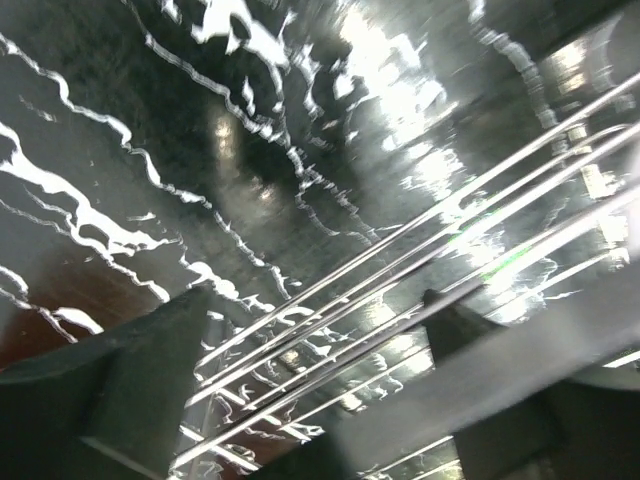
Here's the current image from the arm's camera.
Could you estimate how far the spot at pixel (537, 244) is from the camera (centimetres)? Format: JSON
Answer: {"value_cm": 20.0}
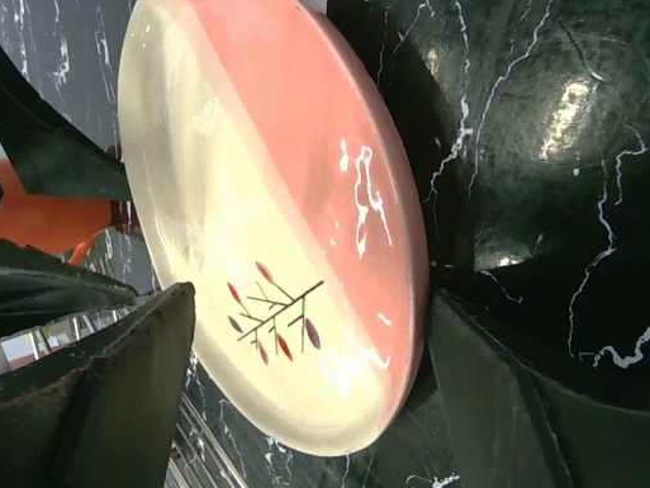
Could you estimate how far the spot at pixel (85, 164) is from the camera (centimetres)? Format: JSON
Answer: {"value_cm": 27.3}
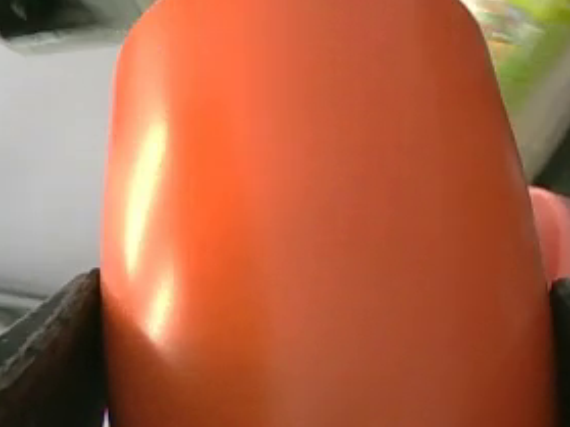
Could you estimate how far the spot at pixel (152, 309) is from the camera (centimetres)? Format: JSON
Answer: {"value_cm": 11.4}
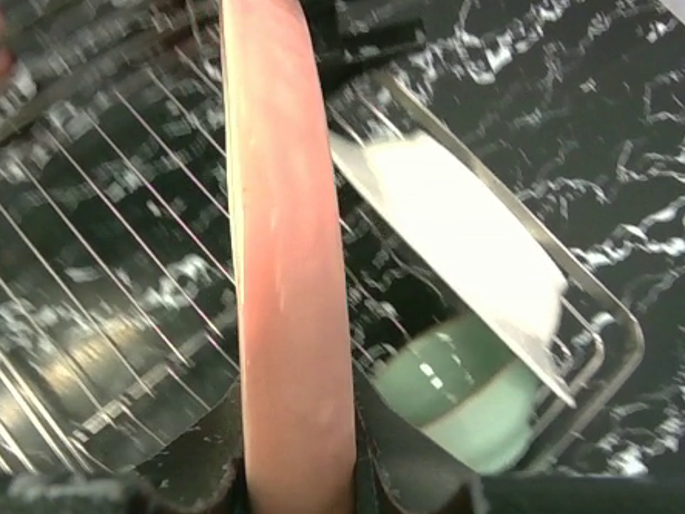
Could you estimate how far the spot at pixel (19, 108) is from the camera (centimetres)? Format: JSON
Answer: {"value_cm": 47.2}
